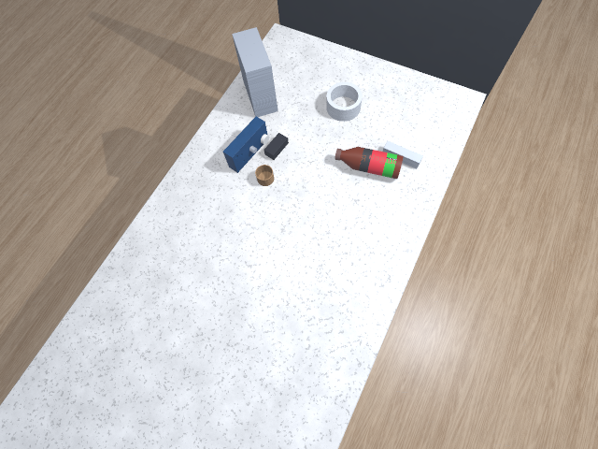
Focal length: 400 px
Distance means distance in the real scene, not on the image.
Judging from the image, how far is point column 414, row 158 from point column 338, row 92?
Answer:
approx. 29.6 centimeters
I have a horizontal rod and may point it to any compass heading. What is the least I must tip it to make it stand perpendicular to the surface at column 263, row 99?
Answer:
approx. 0°
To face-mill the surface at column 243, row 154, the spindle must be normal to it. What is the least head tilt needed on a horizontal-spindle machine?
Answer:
approx. 0°
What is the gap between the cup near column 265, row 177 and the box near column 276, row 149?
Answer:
approx. 3.7 centimeters
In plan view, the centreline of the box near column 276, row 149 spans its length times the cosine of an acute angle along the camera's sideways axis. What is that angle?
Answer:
approx. 54°
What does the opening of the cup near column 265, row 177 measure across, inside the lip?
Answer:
approx. 4.3 centimeters
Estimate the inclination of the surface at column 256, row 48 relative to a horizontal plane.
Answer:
approx. 0°
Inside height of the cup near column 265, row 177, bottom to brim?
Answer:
approx. 3.1 centimeters
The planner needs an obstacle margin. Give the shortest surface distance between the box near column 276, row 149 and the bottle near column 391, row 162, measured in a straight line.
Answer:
approx. 13.9 centimeters
